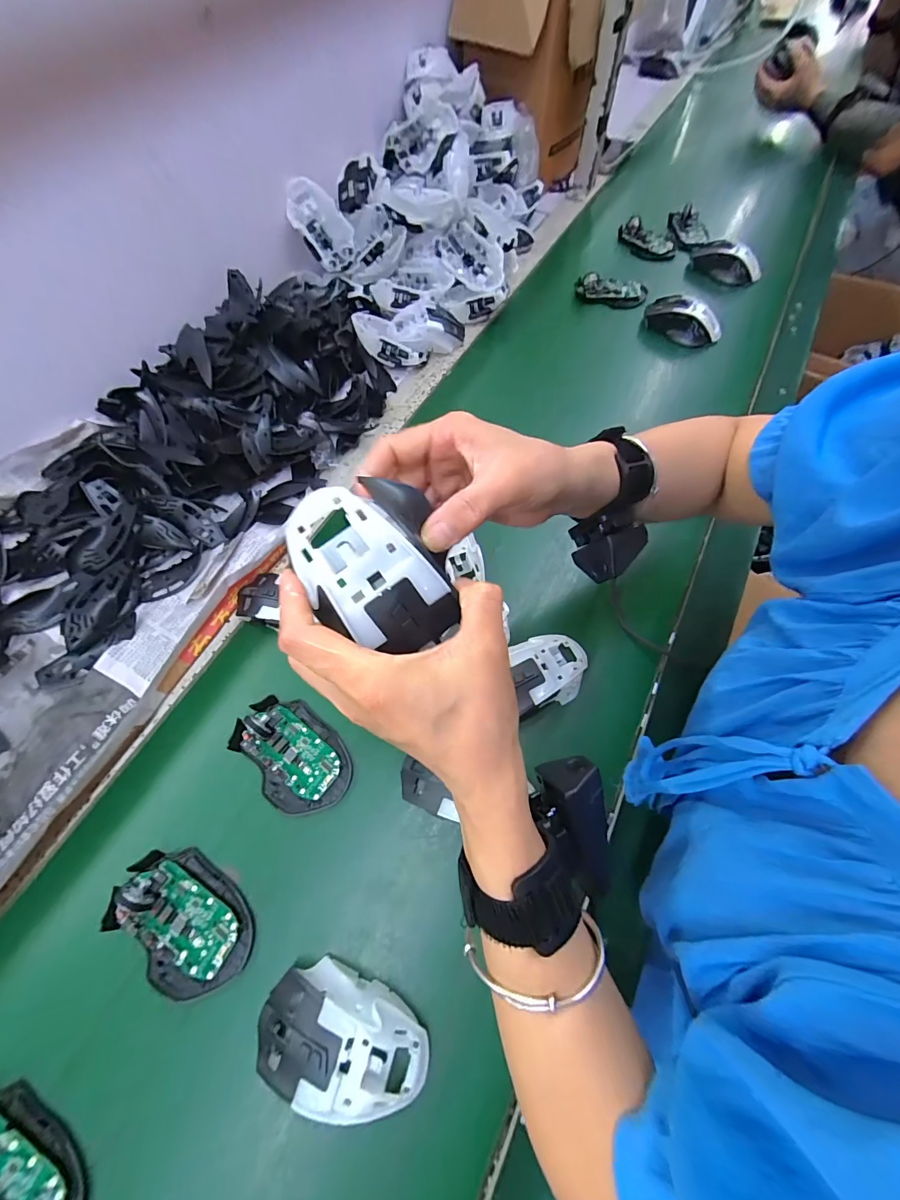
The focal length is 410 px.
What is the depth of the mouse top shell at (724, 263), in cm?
67.5
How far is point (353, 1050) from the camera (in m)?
0.26
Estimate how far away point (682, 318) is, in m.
0.59
